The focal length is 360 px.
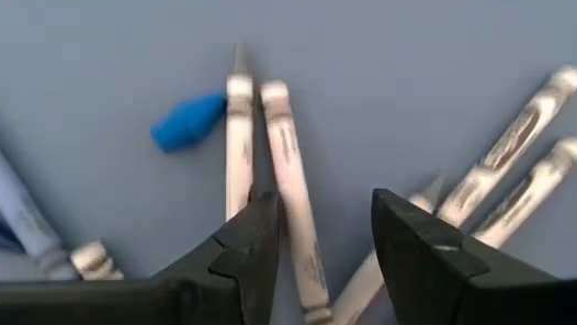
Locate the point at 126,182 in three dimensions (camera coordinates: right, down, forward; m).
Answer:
(-0.050, 0.006, 0.110)

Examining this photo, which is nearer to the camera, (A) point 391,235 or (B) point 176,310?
(B) point 176,310

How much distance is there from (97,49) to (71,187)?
4.3 centimetres

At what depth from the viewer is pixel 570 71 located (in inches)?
4.67

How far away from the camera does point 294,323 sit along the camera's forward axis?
0.113 metres

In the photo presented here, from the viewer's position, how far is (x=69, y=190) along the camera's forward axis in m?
0.108

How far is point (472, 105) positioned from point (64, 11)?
136mm

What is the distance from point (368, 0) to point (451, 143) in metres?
0.056

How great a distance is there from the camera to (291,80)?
4.53 inches

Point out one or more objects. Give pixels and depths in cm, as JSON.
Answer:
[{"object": "tabletop", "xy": [400, 44], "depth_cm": 11.9}]

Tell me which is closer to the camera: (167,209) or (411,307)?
(411,307)

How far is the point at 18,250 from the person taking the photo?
0.339 feet

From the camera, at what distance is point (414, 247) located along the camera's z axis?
0.249 feet

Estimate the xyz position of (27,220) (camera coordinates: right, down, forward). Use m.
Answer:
(-0.074, 0.016, 0.102)

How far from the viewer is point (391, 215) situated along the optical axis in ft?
0.289

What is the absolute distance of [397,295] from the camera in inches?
3.41

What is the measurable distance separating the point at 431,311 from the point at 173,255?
0.075 m

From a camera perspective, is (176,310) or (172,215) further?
(172,215)
